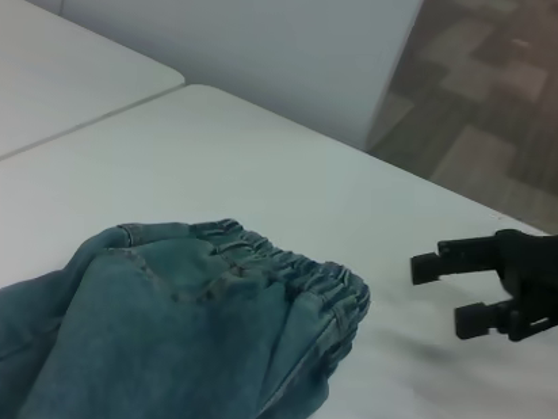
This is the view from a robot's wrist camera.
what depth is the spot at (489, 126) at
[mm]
About 3331 mm.
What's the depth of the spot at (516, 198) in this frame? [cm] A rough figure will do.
About 275 cm.
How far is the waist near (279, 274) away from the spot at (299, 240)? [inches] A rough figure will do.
About 5 in.
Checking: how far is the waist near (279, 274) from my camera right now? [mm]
About 525 mm.
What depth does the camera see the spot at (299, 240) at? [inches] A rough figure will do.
About 26 in.
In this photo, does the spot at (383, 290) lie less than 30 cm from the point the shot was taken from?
No.
